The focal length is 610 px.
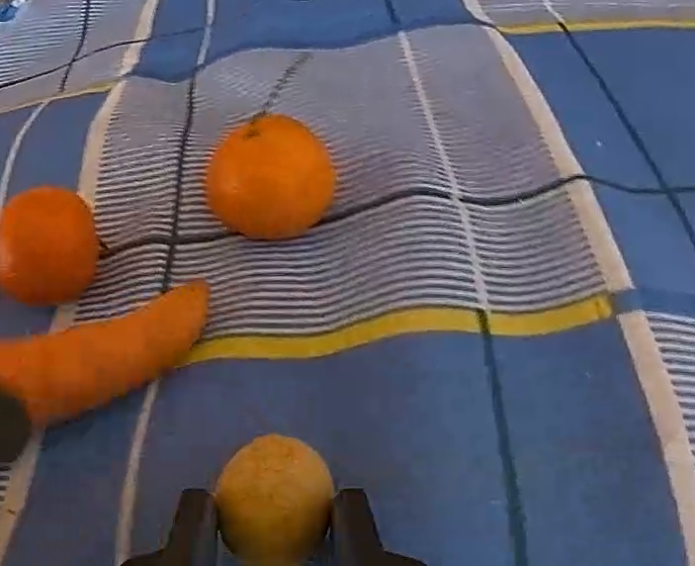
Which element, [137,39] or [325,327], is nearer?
[325,327]

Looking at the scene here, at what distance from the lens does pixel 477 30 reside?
0.247 metres

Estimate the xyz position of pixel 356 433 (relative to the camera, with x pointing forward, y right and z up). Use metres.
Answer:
(0.142, 0.002, -0.036)

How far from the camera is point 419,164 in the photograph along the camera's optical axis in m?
0.197

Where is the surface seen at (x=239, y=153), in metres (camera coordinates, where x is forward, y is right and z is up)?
(0.173, -0.031, 0.038)

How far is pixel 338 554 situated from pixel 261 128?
0.122 meters

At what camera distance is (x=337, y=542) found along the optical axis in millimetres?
104

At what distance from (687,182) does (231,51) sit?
0.640ft

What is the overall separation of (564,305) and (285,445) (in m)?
0.083

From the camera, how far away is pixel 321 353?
157 mm

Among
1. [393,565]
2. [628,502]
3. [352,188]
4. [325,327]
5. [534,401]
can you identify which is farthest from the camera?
[352,188]

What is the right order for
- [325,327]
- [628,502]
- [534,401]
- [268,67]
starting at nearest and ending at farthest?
[628,502] → [534,401] → [325,327] → [268,67]

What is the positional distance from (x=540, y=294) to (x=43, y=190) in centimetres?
15.1

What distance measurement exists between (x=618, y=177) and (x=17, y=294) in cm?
19.6

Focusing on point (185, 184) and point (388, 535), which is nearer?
point (388, 535)

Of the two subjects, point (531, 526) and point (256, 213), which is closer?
point (531, 526)

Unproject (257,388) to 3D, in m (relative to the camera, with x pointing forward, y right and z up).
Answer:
(0.153, -0.023, -0.027)

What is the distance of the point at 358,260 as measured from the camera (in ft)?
0.576

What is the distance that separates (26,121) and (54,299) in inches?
4.59

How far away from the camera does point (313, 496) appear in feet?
0.379

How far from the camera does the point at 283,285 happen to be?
0.174 m

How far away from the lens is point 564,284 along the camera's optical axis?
16.0cm

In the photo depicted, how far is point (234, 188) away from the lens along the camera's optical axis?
174 millimetres
